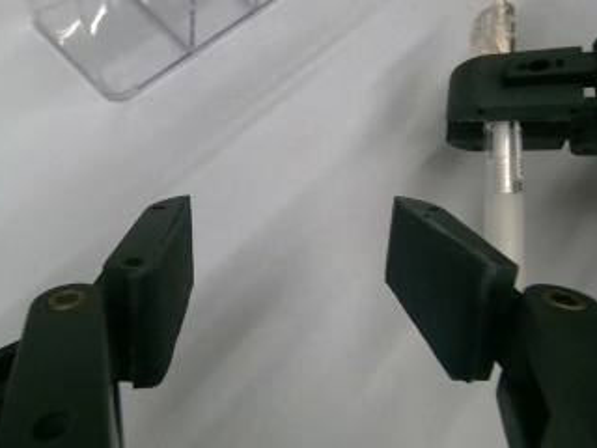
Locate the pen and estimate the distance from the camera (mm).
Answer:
[506,210], 148 mm

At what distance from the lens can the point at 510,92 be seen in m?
0.144

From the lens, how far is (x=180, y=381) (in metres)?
0.137

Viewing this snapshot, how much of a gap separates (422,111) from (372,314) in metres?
0.106

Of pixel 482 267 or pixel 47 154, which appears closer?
pixel 482 267

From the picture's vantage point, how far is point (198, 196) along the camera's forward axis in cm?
16.1

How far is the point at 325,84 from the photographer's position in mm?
195

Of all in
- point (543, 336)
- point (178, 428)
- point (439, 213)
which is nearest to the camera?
point (543, 336)

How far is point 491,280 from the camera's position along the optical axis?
7.8 centimetres

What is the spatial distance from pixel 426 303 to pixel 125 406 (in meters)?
0.103

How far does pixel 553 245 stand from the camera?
0.648 ft

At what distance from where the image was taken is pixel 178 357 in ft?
0.458

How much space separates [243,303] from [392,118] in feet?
0.375

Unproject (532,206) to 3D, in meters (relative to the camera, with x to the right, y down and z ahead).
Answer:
(0.111, -0.008, 0.202)

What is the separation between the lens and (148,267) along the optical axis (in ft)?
0.231

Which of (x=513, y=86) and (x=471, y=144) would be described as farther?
(x=471, y=144)

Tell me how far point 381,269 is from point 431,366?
42 mm

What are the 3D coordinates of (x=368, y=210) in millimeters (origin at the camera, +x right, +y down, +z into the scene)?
(30, -6, 178)
